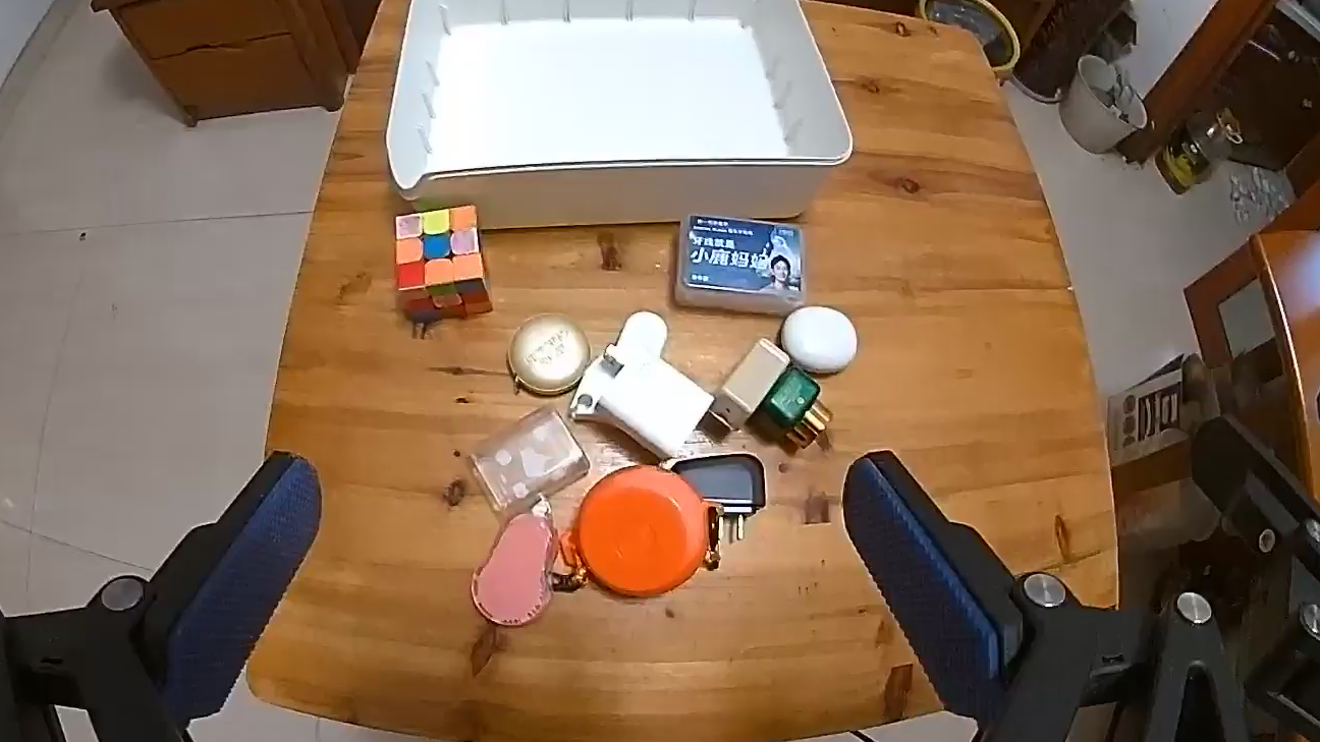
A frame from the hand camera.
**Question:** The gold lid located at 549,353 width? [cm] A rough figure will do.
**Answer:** Side to side, the width of the gold lid located at 549,353 is about 5 centimetres.

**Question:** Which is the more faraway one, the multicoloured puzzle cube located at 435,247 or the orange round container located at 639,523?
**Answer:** As for the multicoloured puzzle cube located at 435,247 and the orange round container located at 639,523, the farther away is the multicoloured puzzle cube.

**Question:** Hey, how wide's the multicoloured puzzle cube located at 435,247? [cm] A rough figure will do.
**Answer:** The real width of the multicoloured puzzle cube located at 435,247 is roughly 6 centimetres.

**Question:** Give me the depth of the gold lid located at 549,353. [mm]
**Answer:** In this image, the depth of the gold lid located at 549,353 is roughly 413 millimetres.

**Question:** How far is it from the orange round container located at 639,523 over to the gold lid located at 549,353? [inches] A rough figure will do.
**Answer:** A string stretched from the orange round container located at 639,523 to the gold lid located at 549,353 would measure 5 inches.

